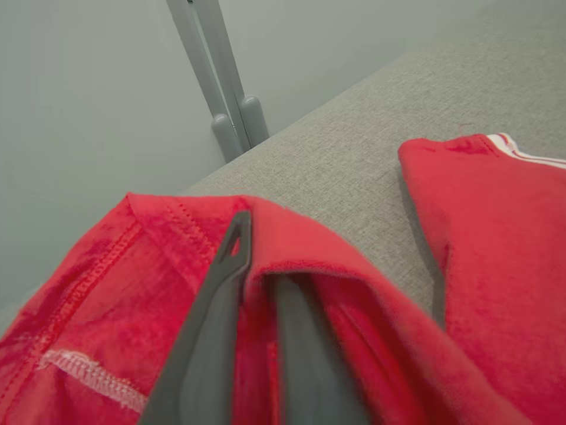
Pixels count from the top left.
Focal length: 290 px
Query: Is the gap between the camera and the point at <61, 52> smaller than 50 centimeters?
Result: Yep.
Query: Is the gap between the camera and the point at <104, 200> smaller than 70 centimeters?
Result: Yep.
Query: Is the gap between the camera and the point at <465, 182> smaller than 10 centimeters?
Result: Nope.
